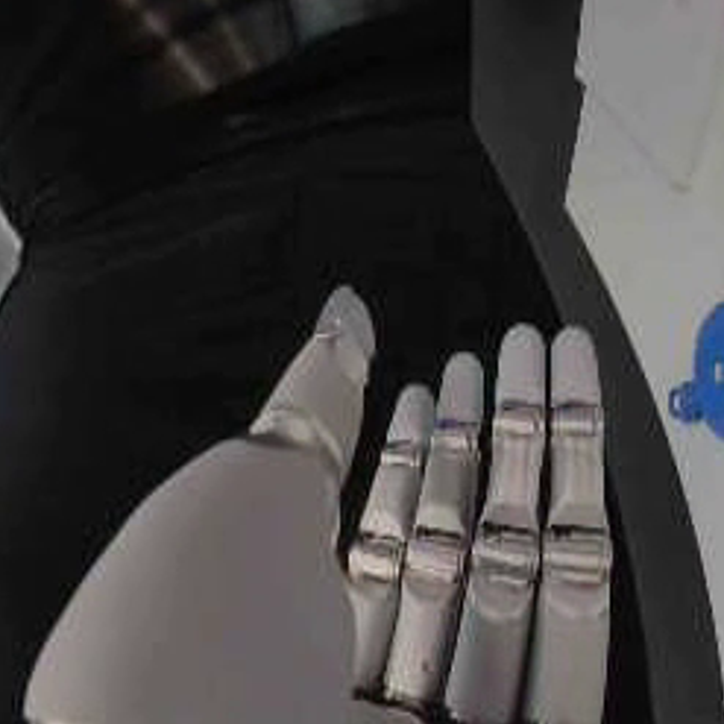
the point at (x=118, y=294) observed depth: 104.8 centimeters
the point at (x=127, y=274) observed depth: 108.4 centimeters
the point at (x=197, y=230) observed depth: 109.9 centimeters
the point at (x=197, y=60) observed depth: 106.8 centimeters
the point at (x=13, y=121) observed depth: 107.5 centimeters
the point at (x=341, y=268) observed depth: 90.7 centimeters
